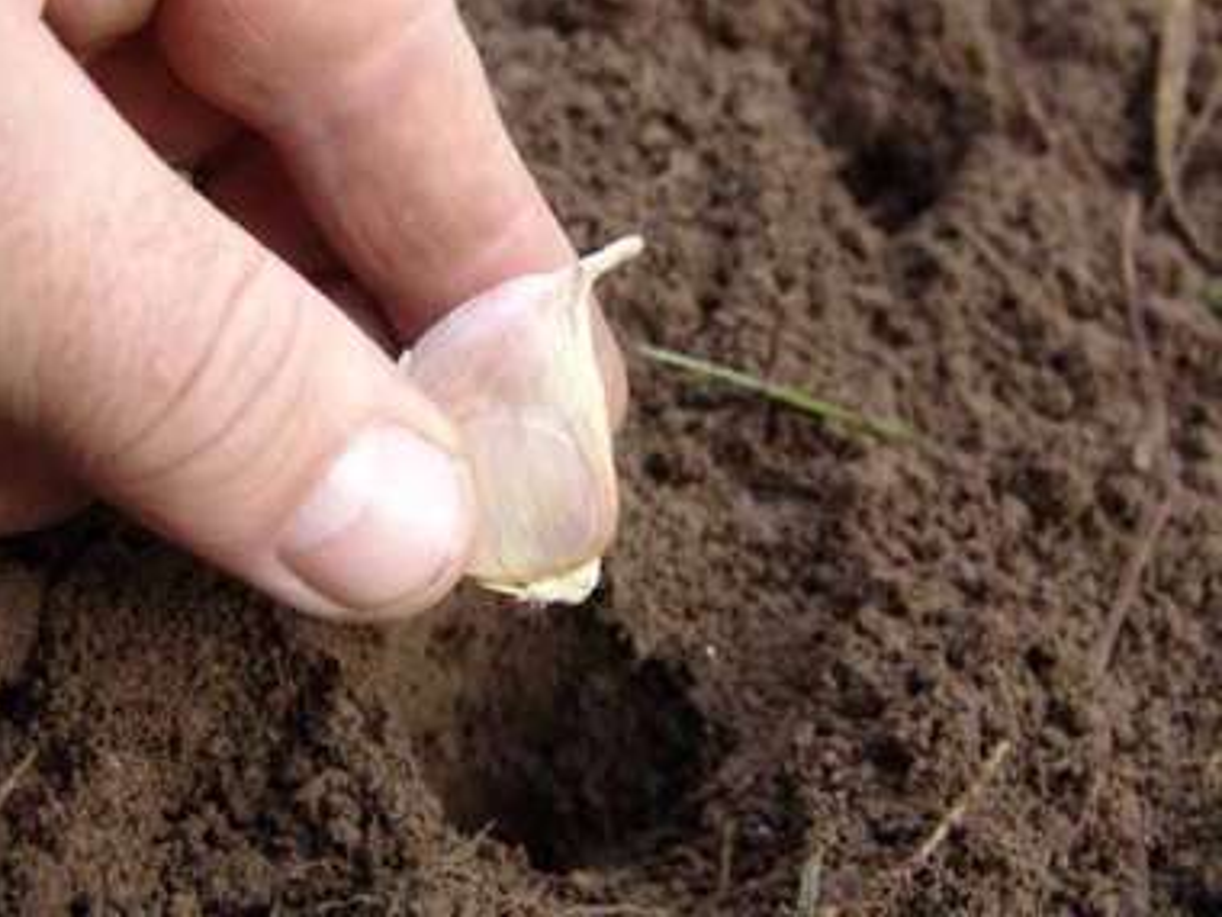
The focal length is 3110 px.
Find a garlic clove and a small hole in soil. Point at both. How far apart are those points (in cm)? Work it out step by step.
Garlic clove: pixel (532, 426), depth ~ 26.9 cm
Small hole in soil: pixel (551, 731), depth ~ 29.8 cm
Gap across the image ~ 3.0 cm
Depth gap = 29.8 - 26.9 = 2.9 cm
Total distance = sqrt(gap across the image**2 + depth gap**2) = sqrt(3.0**2 + 2.9**2) = 4.2 cm
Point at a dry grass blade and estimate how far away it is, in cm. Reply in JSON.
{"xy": [786, 397], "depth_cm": 31.0}
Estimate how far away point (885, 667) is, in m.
0.29
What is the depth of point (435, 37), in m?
0.30
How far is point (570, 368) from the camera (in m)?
0.27
